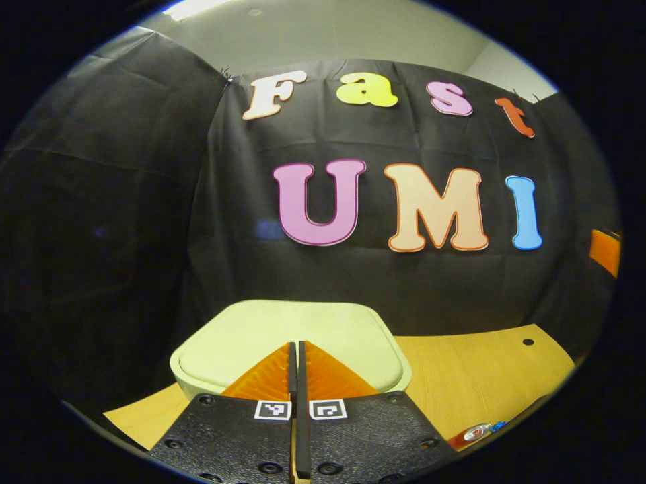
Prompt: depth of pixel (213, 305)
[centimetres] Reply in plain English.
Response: The range from the camera to pixel (213, 305) is 77.1 centimetres.

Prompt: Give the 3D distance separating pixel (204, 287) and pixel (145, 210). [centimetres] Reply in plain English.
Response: The 3D distance between pixel (204, 287) and pixel (145, 210) comes to 43.1 centimetres.

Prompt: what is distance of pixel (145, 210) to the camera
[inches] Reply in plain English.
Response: Pixel (145, 210) is at a depth of 18.2 inches.

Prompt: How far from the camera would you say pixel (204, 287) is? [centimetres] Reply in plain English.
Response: Along the camera's viewing axis, pixel (204, 287) is 75.2 centimetres out.

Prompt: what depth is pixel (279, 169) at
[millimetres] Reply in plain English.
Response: The estimated depth of pixel (279, 169) from the camera is 690 millimetres.

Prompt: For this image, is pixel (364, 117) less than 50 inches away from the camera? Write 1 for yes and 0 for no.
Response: 1

